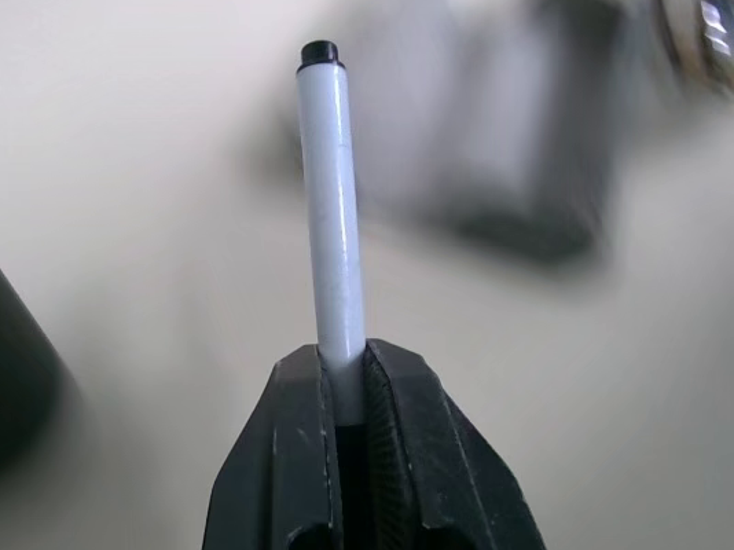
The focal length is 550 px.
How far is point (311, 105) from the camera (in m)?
0.091
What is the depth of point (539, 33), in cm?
24.4
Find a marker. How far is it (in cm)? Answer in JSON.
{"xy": [323, 88], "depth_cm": 9.0}
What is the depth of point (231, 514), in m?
0.061
